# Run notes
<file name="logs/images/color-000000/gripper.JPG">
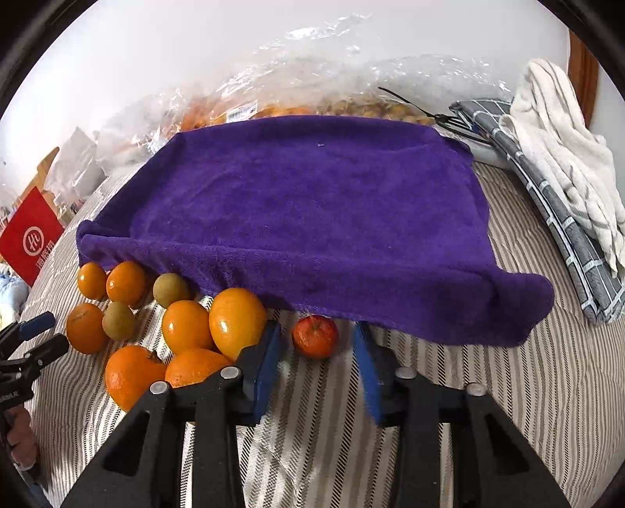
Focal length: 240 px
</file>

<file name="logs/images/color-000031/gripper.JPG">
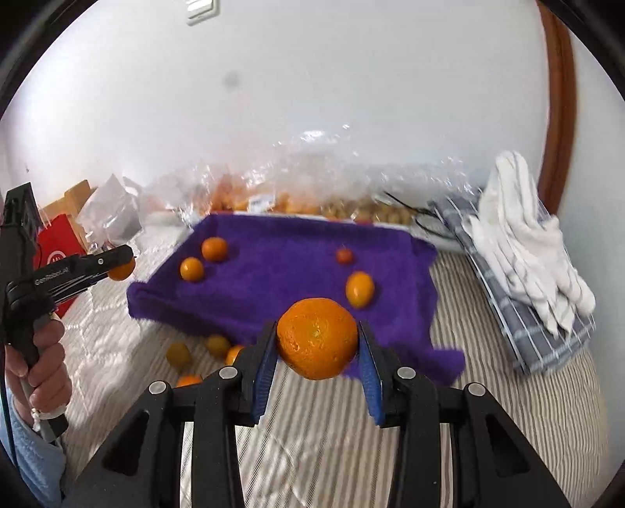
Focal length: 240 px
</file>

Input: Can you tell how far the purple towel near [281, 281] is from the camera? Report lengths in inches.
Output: about 12.2 inches
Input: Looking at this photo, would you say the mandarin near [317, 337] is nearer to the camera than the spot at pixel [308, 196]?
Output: yes
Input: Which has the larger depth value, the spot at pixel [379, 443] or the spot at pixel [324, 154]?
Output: the spot at pixel [324, 154]
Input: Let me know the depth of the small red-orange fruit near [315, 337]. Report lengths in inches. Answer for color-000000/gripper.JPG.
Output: about 4.4 inches
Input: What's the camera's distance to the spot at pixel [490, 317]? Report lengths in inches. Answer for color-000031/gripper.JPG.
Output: about 9.7 inches
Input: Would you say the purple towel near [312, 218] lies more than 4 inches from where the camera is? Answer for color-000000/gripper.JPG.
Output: yes
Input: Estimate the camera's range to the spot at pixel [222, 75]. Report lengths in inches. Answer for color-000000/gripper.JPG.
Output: about 12.3 inches
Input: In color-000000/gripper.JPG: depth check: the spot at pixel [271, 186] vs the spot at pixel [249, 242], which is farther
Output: the spot at pixel [271, 186]
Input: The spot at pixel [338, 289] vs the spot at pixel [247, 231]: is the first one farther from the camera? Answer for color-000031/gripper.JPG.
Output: no
